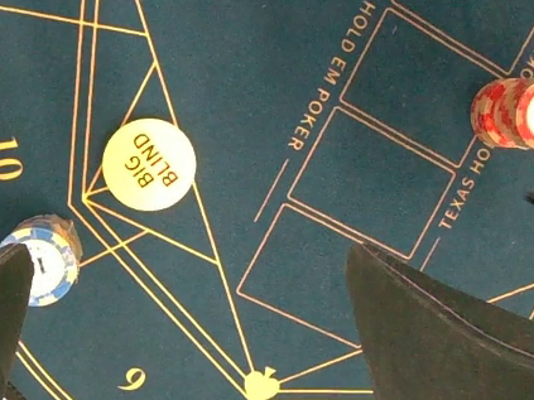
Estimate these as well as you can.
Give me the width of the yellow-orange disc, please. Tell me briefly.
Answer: It's about 50 millimeters across.
